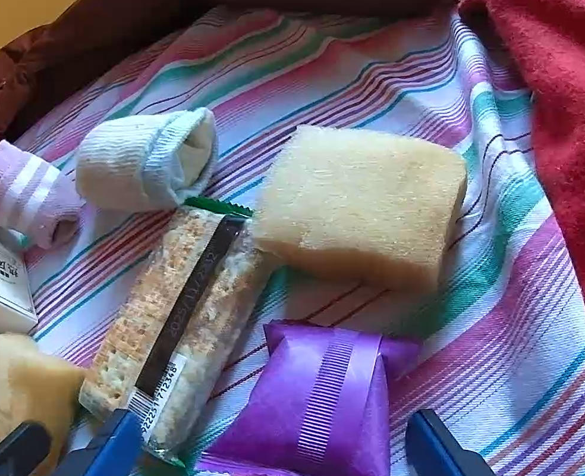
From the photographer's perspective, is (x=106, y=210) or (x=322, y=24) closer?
(x=106, y=210)

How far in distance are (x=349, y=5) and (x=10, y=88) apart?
0.30 m

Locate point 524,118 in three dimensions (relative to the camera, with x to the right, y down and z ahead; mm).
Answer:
(123, -70, 160)

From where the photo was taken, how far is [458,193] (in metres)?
0.11

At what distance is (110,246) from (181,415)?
0.10 meters

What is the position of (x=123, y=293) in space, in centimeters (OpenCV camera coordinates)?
(-8.0, 2.4, 15.9)

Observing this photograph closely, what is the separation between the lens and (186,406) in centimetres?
11.3

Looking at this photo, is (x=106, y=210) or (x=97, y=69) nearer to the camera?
(x=106, y=210)

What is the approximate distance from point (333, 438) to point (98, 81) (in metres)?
0.33

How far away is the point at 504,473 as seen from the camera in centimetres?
8.7

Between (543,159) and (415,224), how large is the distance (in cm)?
7.8

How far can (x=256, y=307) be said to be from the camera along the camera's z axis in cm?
14.1

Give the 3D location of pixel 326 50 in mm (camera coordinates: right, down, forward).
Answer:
(23, -124, 217)

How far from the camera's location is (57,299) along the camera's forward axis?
168mm

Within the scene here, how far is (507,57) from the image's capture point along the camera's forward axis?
18.4cm

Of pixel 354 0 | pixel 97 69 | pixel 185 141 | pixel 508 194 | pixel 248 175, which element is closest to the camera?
pixel 508 194

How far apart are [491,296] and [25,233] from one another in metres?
0.23

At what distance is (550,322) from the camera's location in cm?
9.6

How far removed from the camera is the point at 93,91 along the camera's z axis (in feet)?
0.89

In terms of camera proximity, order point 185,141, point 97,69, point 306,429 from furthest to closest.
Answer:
point 97,69 → point 185,141 → point 306,429

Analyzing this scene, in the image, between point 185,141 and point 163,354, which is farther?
point 185,141

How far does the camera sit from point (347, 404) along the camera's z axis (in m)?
0.09

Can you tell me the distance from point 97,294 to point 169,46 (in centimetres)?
22.7
